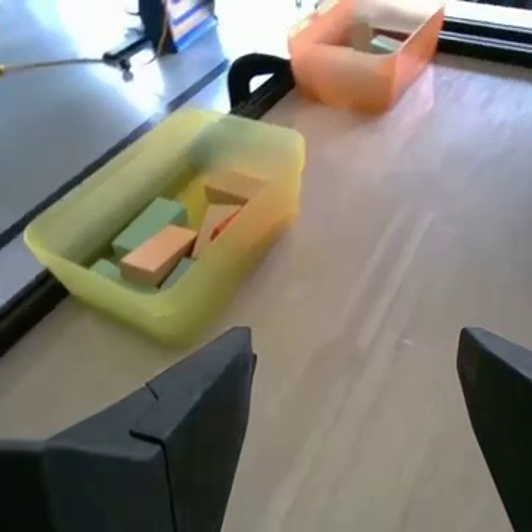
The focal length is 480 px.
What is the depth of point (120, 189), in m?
0.38
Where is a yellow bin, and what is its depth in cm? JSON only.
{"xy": [204, 141], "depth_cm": 42.6}
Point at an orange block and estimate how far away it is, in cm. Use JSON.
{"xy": [152, 259], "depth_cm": 34.4}
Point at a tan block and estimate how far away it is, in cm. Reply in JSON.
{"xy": [231, 186], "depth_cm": 41.2}
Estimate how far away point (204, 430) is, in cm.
7.5
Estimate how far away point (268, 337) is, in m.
0.33
